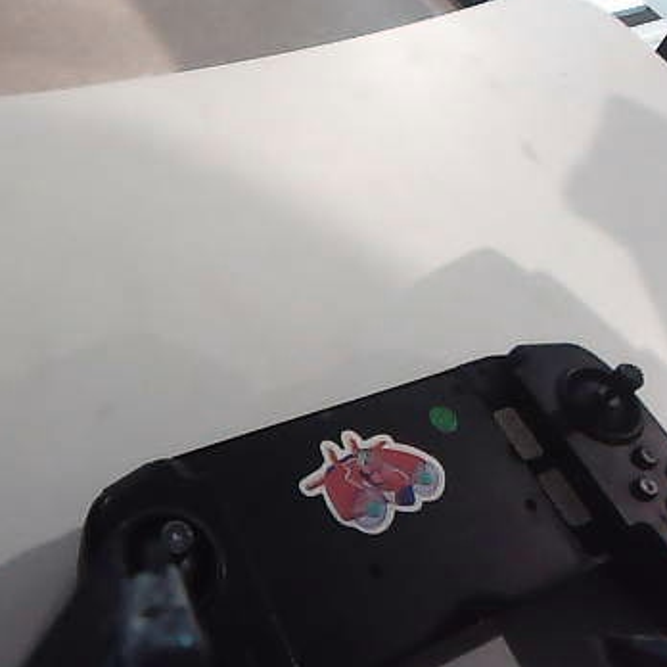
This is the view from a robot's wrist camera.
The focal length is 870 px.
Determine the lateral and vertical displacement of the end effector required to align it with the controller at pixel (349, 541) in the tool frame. 50 millimeters to the right, 139 millimeters down
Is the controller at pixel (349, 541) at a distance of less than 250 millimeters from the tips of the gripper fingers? yes
